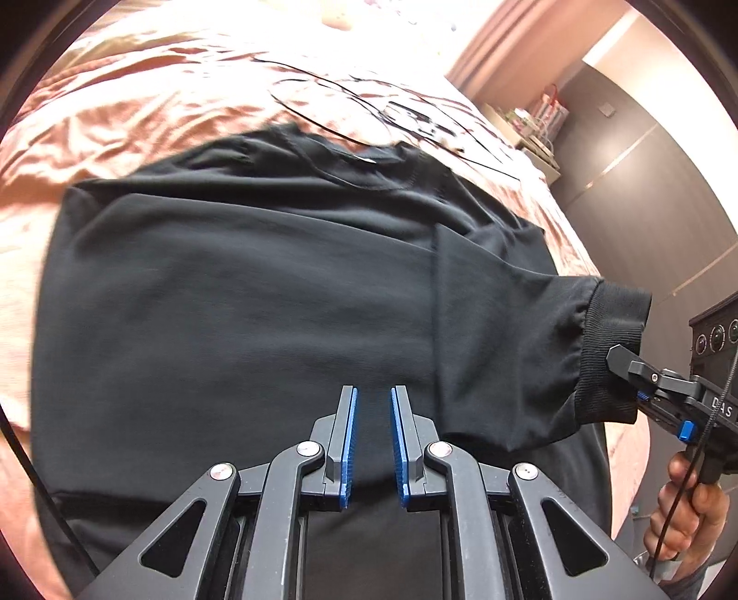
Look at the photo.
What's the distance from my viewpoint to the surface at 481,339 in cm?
~21.7 centimeters.
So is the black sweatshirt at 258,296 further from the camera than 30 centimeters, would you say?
No.
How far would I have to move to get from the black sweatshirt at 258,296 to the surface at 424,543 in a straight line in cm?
~19.7 centimeters.
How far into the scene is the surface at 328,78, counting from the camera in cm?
~35.4 centimeters.
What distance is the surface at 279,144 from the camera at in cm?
~21.9 centimeters.
